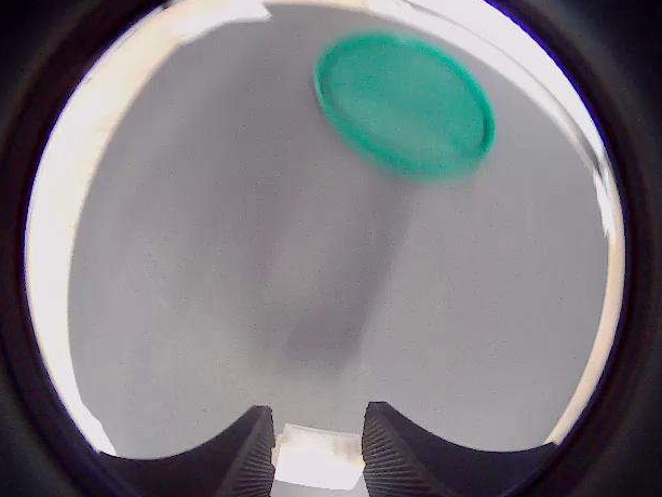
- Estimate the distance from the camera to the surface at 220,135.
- 112 mm
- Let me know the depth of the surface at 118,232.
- 108 mm
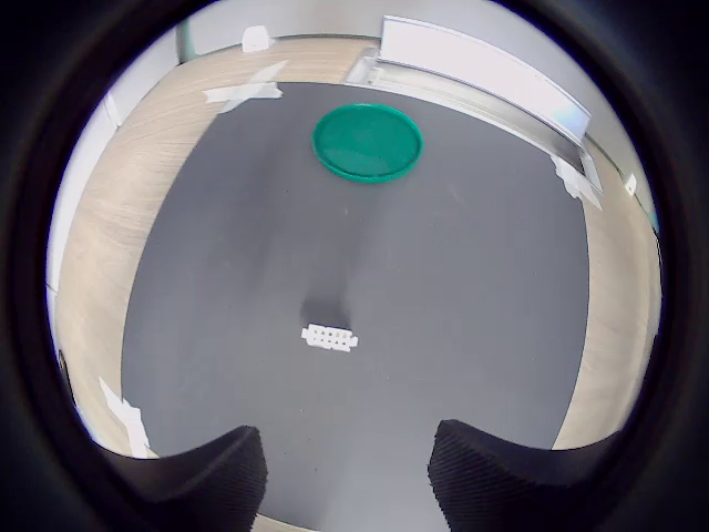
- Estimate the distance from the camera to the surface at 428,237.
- 205 mm
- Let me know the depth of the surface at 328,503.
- 152 mm
